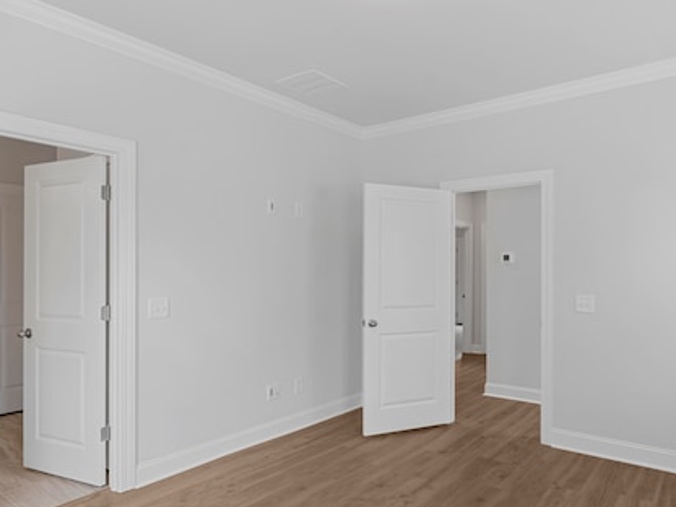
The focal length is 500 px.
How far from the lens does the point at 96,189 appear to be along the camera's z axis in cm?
339

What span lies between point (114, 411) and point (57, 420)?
0.52m

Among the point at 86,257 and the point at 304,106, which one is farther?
the point at 304,106

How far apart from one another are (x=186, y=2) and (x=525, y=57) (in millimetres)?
2116

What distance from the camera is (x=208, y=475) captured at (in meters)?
3.46

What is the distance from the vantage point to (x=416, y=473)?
3.36 metres

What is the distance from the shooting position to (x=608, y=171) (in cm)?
355

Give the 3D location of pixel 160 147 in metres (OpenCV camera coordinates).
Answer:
(-1.16, -0.70, 3.51)

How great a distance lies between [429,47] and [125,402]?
9.69 ft

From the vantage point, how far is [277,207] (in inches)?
169

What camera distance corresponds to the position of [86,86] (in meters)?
3.17

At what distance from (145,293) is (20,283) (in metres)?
2.67

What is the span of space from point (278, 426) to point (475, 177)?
269 centimetres

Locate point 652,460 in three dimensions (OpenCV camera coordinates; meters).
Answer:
(2.19, 1.44, 3.25)

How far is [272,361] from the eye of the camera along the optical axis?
422 cm

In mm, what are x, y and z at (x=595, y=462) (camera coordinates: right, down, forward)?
(1855, 1504, 3405)

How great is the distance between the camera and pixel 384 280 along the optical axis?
4.27 meters

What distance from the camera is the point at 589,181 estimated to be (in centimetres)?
364

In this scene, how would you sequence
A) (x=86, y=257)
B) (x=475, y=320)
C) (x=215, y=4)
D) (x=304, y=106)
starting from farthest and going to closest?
(x=475, y=320) > (x=304, y=106) > (x=86, y=257) > (x=215, y=4)

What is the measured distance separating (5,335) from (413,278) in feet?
13.0

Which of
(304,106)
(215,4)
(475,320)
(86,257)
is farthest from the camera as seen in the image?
(475,320)

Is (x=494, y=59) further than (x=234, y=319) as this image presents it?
No

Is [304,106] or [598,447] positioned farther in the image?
[304,106]
